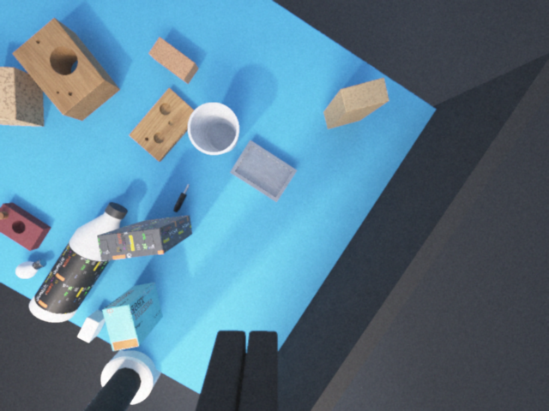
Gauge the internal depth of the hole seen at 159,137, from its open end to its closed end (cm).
0.7 centimeters
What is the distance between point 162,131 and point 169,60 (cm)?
10.9 centimeters
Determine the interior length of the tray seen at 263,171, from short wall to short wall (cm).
8.0 centimeters
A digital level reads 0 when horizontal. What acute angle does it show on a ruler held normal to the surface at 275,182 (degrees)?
90°
